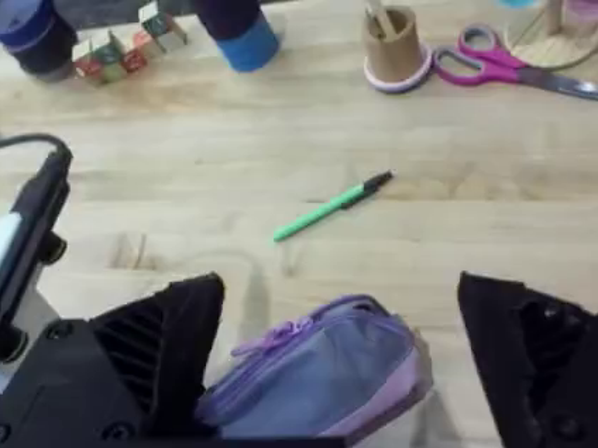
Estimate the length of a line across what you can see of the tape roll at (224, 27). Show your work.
Physical span ≈ 6.6 cm
Edges: (200, 20), (255, 20)
Span in the image = 255 - 200 = 55 px
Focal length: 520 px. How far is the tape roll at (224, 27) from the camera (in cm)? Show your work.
Distance from the camera = focal length * physical span / span in the image = 520 * 6.6 / 55 = 62.4 cm
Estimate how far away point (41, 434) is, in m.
0.107
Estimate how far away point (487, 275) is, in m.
0.481
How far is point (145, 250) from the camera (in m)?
0.614
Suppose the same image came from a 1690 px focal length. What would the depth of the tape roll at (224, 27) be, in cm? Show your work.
Distance from the camera = focal length * physical span / span in the image = 1690 * 6.6 / 55 = 202.8 cm
